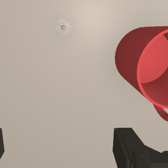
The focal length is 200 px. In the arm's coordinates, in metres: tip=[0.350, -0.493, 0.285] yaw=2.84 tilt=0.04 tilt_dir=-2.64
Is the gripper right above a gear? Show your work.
Gear: at (60, 24)
Going straight down, the gripper lands at: (65, 71)
Offset right in the picture ≈ -0.005 m
Offset up in the picture ≈ 0.071 m
Picture right, in the arm's axes = (cos(yaw), sin(yaw)) = (cos(2.84), sin(2.84)) = (-0.955, 0.297)
Picture up, in the arm's axes = (-sin(yaw), cos(yaw)) = (-0.297, -0.955)
Move = offset right × picture right + offset up × picture up = -0.005 × (-0.955, 0.297) + 0.071 × (-0.297, -0.955) = (-0.016, -0.069) m
New position = tip + move = (0.350, -0.493) + (-0.016, -0.069) = (0.334, -0.562) m
Length of the move = √((-0.016)² + (-0.069)²) = 0.071 m
Lined up (within 0.02 m)? 0.071 ≥ 0.02, so no
